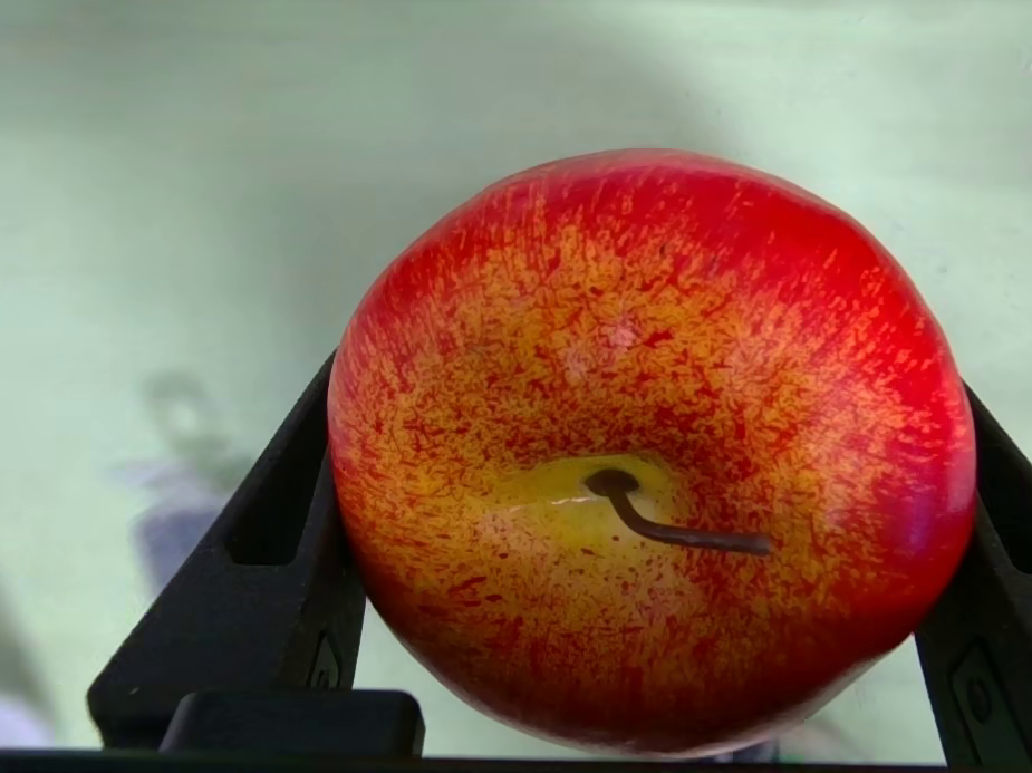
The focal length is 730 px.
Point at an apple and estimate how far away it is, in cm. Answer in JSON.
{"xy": [650, 412], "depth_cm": 7.0}
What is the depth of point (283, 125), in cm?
16.3
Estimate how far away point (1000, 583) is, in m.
0.072
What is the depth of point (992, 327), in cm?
15.2
